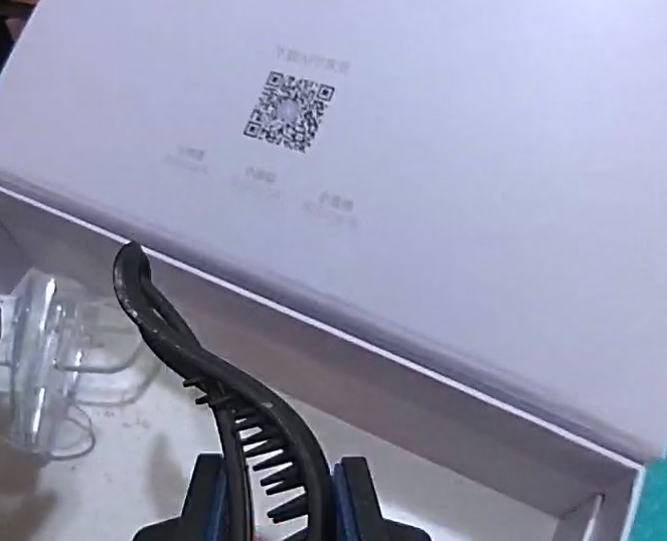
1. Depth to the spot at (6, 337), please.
205 mm, roughly.
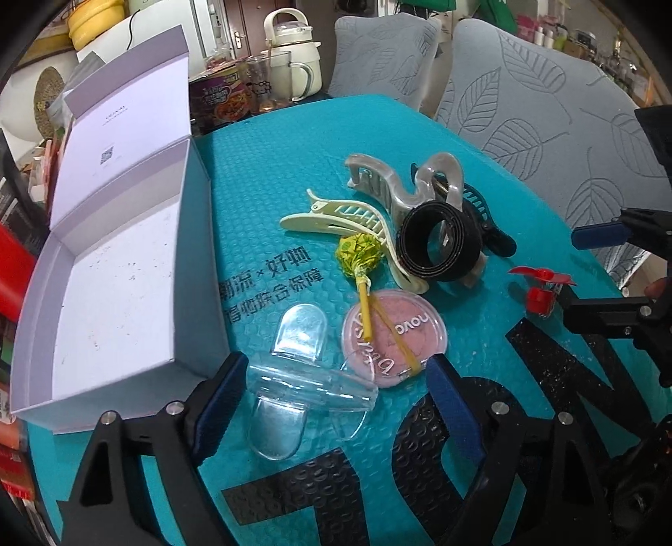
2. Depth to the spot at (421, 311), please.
132 mm, roughly.
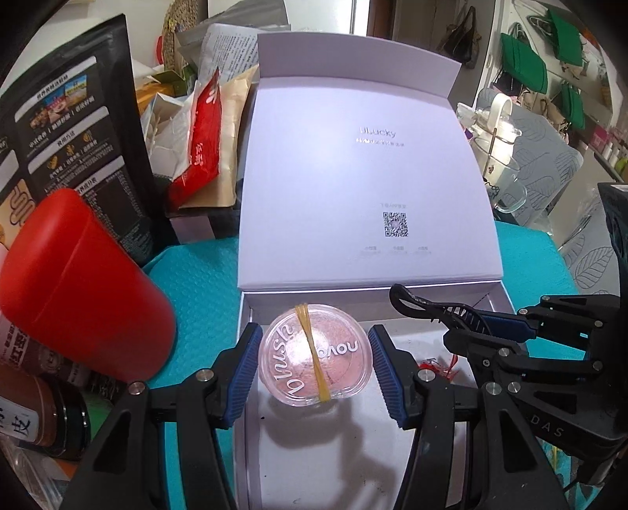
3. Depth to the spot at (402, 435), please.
144 mm, roughly.
